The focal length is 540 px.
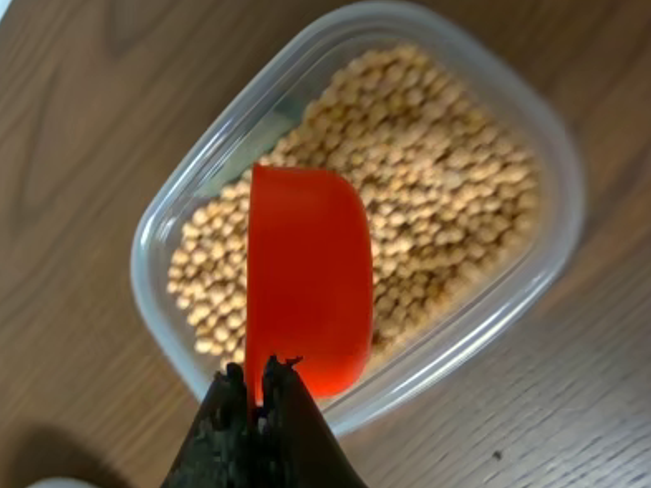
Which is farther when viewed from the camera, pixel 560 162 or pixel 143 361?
pixel 143 361

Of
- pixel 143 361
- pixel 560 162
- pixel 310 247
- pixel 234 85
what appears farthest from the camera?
pixel 143 361

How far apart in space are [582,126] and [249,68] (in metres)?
0.153

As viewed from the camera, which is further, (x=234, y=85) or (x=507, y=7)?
(x=234, y=85)

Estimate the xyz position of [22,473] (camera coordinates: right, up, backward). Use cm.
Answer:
(-21.0, -16.0, -34.8)

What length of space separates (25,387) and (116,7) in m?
0.256

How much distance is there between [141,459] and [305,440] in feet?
0.936

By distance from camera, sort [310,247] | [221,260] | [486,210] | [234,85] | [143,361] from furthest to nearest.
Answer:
1. [143,361]
2. [234,85]
3. [221,260]
4. [486,210]
5. [310,247]

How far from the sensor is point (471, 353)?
18.5cm

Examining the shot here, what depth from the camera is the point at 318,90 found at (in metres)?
0.210

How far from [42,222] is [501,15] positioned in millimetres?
285

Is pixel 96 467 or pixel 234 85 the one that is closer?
pixel 234 85

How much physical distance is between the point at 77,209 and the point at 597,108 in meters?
0.277

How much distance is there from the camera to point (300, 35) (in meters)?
0.186

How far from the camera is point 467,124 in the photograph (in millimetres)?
196

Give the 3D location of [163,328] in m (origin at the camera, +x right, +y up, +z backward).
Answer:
(-0.067, -0.035, -0.216)

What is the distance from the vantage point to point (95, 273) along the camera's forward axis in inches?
12.39

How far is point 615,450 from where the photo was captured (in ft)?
0.771

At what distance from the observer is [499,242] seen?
0.645ft

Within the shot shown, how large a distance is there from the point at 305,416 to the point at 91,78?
0.974 feet

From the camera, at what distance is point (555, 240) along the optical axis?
170 millimetres

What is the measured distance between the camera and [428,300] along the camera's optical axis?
20.9 centimetres

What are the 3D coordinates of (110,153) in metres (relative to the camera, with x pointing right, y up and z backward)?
(-0.129, 0.055, -0.306)
